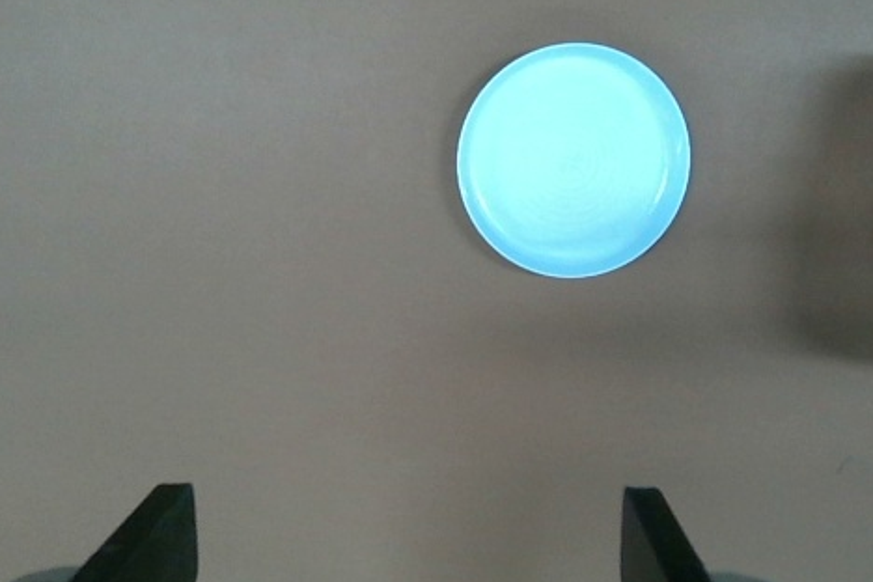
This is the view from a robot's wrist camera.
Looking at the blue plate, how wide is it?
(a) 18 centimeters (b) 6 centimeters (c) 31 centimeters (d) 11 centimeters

(a) 18 centimeters

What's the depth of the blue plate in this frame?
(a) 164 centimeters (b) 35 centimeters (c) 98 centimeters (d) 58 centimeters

(d) 58 centimeters

